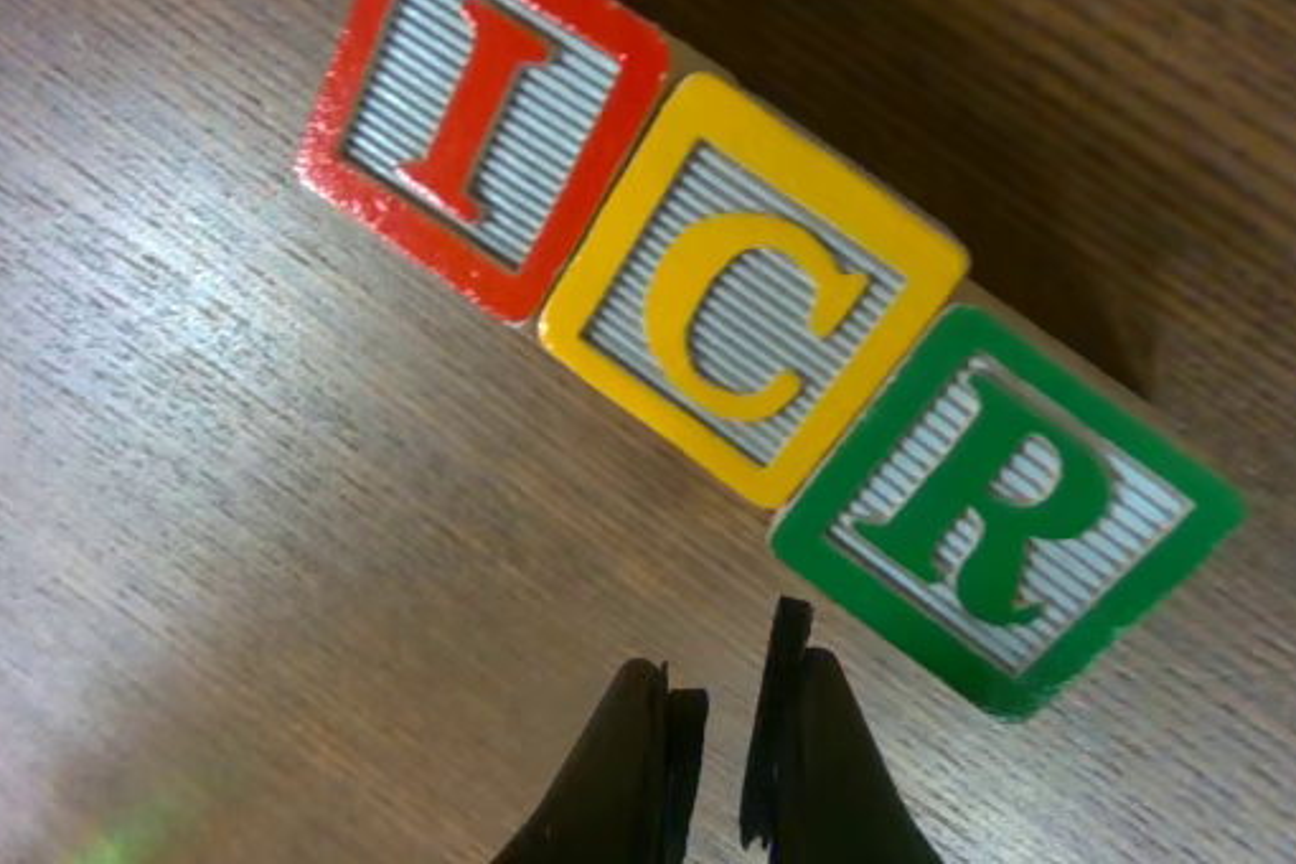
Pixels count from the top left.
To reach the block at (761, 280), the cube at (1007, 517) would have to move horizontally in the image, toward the left.
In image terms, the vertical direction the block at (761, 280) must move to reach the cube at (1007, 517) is down.
